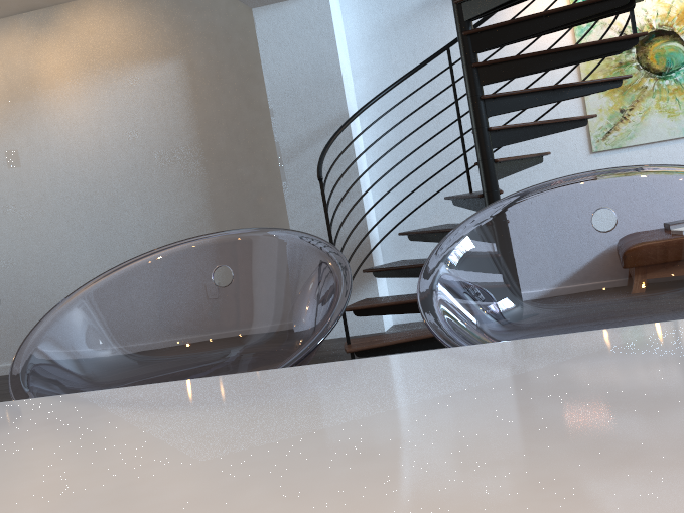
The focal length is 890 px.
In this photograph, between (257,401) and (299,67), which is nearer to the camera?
(257,401)

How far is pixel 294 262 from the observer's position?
4.91 feet

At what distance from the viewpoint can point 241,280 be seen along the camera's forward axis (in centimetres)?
156

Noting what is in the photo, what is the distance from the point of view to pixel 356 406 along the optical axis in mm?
773

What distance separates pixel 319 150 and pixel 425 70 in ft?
3.29

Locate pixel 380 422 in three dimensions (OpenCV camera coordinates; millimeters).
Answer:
(30, 131, 705)

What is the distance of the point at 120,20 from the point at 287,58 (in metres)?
1.60

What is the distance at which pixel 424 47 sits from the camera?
6.67 m

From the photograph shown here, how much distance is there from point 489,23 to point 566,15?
178cm

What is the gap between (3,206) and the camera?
25.5 ft

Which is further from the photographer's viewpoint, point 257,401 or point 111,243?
point 111,243

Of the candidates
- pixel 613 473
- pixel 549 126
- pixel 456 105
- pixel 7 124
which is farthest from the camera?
pixel 7 124

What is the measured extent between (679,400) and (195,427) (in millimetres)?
411

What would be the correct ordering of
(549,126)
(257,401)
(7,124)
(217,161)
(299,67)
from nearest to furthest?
(257,401), (549,126), (299,67), (217,161), (7,124)

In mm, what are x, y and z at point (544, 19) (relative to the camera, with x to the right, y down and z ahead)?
(1113, -1302, 4859)

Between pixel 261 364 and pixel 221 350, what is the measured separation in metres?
0.11

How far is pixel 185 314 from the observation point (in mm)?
1564

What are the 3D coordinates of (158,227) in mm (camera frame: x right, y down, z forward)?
(-1506, -241, 7407)

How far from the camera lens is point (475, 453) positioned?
59 centimetres

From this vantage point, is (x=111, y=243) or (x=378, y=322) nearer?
(x=378, y=322)

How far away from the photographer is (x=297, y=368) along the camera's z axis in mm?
1003

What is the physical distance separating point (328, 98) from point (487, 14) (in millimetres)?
1807

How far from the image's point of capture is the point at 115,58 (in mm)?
7347
